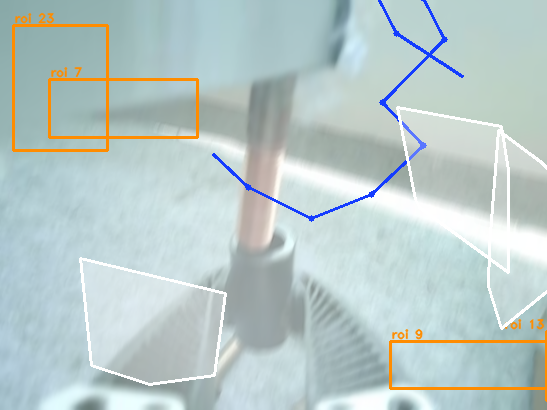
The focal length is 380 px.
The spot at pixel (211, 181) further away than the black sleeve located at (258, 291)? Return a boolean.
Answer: true
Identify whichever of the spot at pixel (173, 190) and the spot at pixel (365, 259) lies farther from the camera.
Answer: the spot at pixel (173, 190)
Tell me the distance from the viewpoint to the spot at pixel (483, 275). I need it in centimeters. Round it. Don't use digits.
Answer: twenty-nine centimetres
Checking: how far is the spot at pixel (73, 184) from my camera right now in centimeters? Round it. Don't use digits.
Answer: thirty-nine centimetres
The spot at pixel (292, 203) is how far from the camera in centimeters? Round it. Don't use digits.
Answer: thirty-six centimetres
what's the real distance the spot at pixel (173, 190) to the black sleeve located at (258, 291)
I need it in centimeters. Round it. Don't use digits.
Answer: twenty-nine centimetres
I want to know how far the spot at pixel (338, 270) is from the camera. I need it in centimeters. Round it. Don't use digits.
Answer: twenty-nine centimetres
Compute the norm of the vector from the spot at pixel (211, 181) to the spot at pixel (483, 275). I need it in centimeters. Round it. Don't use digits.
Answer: twenty-six centimetres
